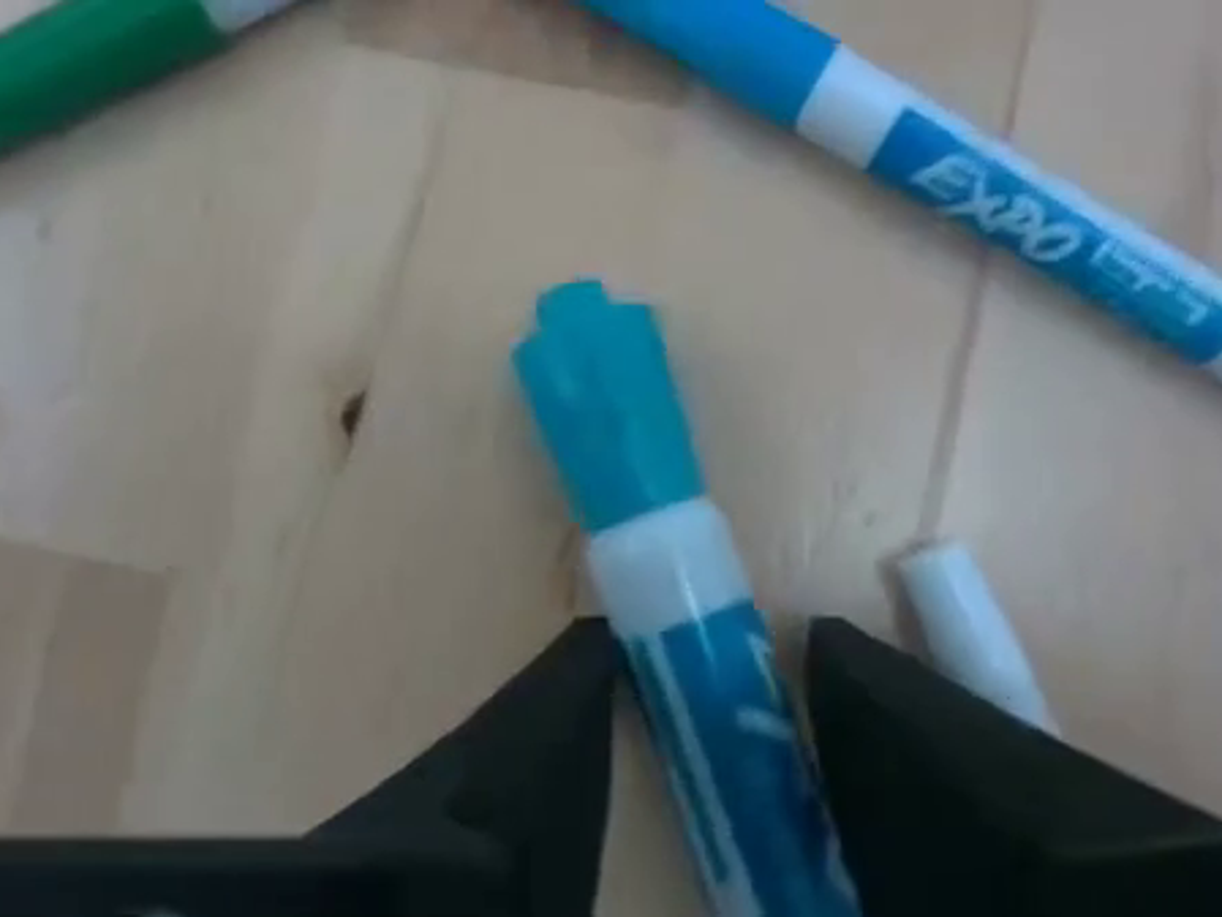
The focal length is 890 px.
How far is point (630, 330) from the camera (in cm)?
10.3
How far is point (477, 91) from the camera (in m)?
0.116
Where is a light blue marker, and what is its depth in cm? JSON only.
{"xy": [752, 50], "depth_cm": 10.7}
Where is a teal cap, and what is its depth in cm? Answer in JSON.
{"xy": [589, 363], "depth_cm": 10.1}
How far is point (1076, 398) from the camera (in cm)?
11.4
